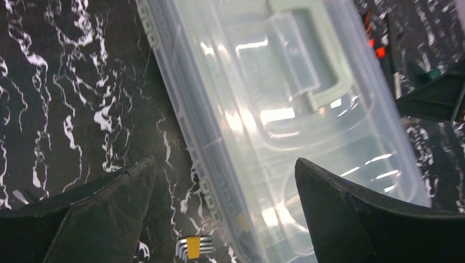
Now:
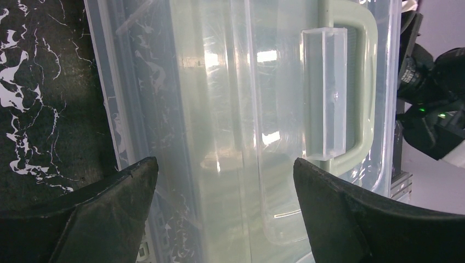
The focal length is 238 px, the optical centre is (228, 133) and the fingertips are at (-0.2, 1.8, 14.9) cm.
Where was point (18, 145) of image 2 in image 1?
[107, 152]
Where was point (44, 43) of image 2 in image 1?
[123, 92]
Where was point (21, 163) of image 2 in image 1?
[108, 164]
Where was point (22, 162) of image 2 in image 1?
[109, 163]
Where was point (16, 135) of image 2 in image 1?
[106, 146]
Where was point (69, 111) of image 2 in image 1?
[136, 130]
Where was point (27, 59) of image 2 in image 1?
[115, 101]
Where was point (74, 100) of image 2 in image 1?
[138, 122]
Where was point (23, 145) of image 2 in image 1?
[110, 152]
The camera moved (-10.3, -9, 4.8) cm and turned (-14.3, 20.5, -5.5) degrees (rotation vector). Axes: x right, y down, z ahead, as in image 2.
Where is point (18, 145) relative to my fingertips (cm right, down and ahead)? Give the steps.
Match in image 1: (107, 152)
Lens distortion: small
Corrected for the turn = (107, 152) rotated by (14.3, -20.5, 5.5) degrees = (-35, 67)
Parallax in y = 67 - 145 = -78 px
Pixels from centre = 67 - 133 = -66 px
Depth = (focal length * move down - pixels from centre * move ahead) / parallax = (238 * (-9) - (-66) * 4.8) / (-78) = (-2142 - (-316.8)) / (-78) = -1825.2 / (-78) = 23.4 cm
Right of the camera ~ -21.0 cm
Down from the camera ~ 1.2 cm
Offset = (right, down, depth) - fingertips = (-21.0, 1.2, 23.4) - (-0.2, 1.8, 14.9) = (-20.8, -0.6, 8.5) cm
If I closed now, would that point be between the fingertips? no
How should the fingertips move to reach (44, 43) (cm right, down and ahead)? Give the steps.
Match in image 1: (123, 92)
Lens distortion: small
Corrected for the turn = (123, 92) rotated by (14.3, -20.5, 5.5) degrees = (-14, -17)
Parallax in y = -17 - 43 = -60 px
Pixels from centre = -17 - 133 = -150 px
Depth = (focal length * move down - pixels from centre * move ahead) / parallax = (238 * (-9) - (-150) * 4.8) / (-60) = (-2142 - (-720)) / (-60) = -1422 / (-60) = 23.7 cm
Right of the camera ~ -18.7 cm
Down from the camera ~ -9.1 cm
Offset = (right, down, depth) - fingertips = (-18.7, -9.1, 23.7) - (-0.2, 1.8, 14.9) = (-18.5, -10.9, 8.8) cm
If I closed now, would that point be between the fingertips? no
